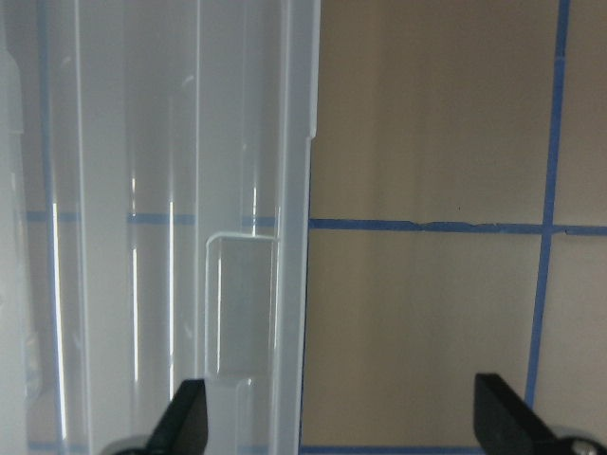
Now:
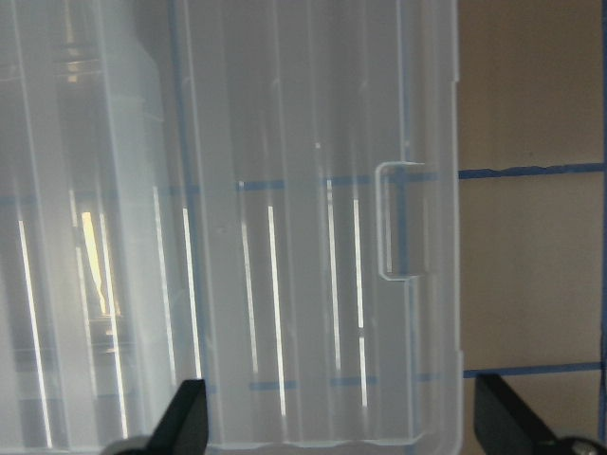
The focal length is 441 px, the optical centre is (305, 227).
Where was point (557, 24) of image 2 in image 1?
[501, 58]
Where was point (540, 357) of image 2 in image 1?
[452, 438]
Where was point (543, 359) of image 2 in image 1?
[457, 440]
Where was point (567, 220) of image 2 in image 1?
[495, 287]
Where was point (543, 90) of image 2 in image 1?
[480, 135]
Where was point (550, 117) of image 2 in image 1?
[485, 166]
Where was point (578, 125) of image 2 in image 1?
[516, 179]
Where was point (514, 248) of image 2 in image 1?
[432, 314]
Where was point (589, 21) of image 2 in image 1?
[540, 58]
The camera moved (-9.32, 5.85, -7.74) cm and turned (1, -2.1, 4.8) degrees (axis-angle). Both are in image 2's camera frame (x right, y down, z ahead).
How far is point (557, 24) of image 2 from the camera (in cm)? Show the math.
Match in image 1: (501, 58)
Lens distortion: small
Without the rotation = (501, 58) rotated by (-1, 2.1, -4.8) degrees = (504, 47)
Shift in x = 504 − 557 = -53 px
Pixels from centre = 504 − 305 = 199 px
Depth = (focal length × move right − pixels from centre × move ahead) / shift = (441 × (-9.32) − 199 × (-7.74)) / (-53) = (-4110.12 − (-1540.26)) / (-53) = -2569.86 / (-53) = 48.5 cm
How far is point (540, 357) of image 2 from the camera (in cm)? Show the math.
Match in image 1: (452, 438)
Lens distortion: small
Without the rotation = (452, 438) rotated by (-1, 2.1, -4.8) degrees = (489, 436)
Shift in y = 436 − 357 = 79 px
Pixels from centre = 436 − 227 = 209 px
Depth = (focal length × move down − pixels from centre × move ahead) / shift = (441 × 5.85 − 209 × (-7.74)) / 79 = (2579.85 − (-1617.66)) / 79 = 4197.51 / 79 = 53.1 cm
